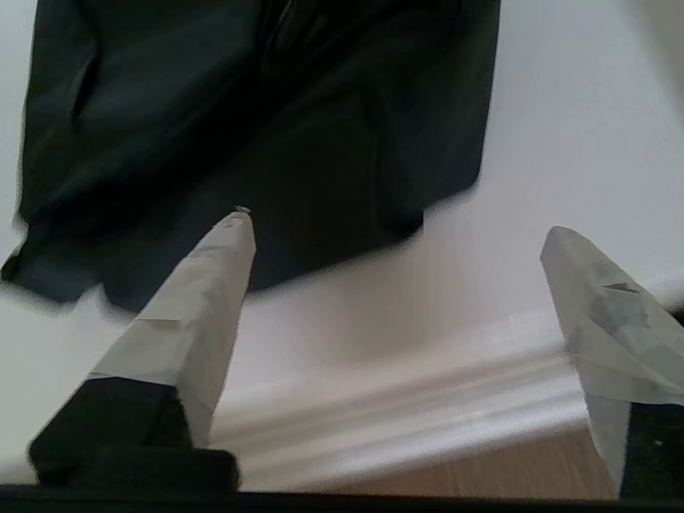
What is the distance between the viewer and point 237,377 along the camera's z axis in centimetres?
26.5

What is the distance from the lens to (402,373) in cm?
24.3

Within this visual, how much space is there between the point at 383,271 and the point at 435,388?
69 mm

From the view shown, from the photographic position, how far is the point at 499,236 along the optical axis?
25.1cm

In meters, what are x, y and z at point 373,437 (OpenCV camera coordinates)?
(0.017, 0.095, 0.242)

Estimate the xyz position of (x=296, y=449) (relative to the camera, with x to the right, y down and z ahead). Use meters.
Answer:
(-0.025, 0.104, 0.249)

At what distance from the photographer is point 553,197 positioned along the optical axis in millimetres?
249

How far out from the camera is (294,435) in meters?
0.249

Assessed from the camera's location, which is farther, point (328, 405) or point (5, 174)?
point (5, 174)

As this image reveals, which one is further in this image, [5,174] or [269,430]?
[5,174]

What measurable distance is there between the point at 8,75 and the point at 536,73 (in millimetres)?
405

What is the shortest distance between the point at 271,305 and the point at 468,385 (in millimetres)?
119

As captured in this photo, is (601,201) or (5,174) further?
(5,174)

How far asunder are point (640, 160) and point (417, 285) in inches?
5.44

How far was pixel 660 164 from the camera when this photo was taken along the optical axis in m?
0.240

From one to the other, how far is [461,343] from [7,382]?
288mm

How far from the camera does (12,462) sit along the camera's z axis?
0.287m

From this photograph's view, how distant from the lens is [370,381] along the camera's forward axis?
0.808 feet

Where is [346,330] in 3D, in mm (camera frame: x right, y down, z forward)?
(3, 42, 257)

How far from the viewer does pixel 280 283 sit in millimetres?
272
